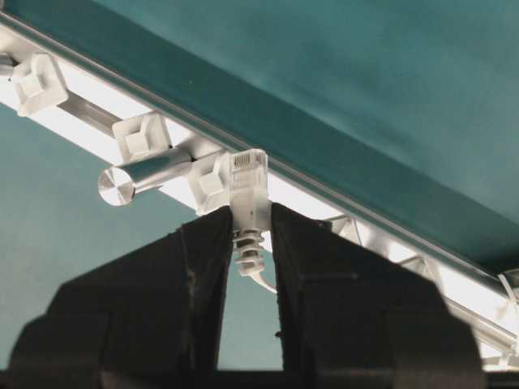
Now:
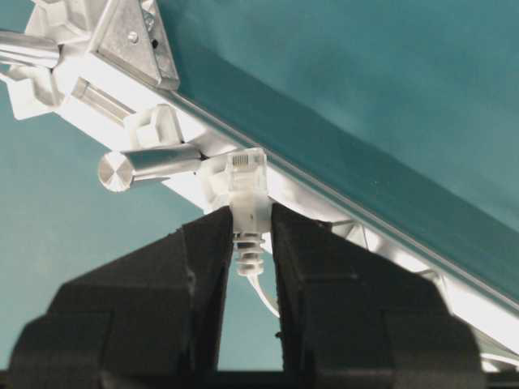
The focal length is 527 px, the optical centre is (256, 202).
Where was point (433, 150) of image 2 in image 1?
[236, 50]
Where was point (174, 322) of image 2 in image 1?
on the gripper
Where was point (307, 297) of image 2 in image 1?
on the gripper
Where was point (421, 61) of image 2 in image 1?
out of view
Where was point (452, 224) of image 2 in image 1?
[257, 118]
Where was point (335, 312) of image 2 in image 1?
on the gripper
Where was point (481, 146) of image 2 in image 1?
[275, 43]
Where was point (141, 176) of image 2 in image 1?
moved
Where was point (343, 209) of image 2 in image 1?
[144, 103]
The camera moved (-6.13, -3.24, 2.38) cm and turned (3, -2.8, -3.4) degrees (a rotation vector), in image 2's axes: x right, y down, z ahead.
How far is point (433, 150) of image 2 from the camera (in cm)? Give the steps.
In image 1: (236, 50)
Lens distortion: small
Without the rotation = (236, 50) rotated by (-3, 2.8, 3.4) degrees = (270, 79)
Disparity in x = 270 - 433 = -163 px
Pixels from centre = 270 - 256 = 14 px
Depth = (focal length * move right - pixels from centre * move ahead) / disparity = (527 * (-6.13) - 14 * 2.38) / (-163) = (-3230.51 - 33.32) / (-163) = -3263.83 / (-163) = 20.0 cm
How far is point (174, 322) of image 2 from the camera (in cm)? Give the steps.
In image 1: it moves with the camera, so can't triangulate
Depth ≈ 7.5 cm
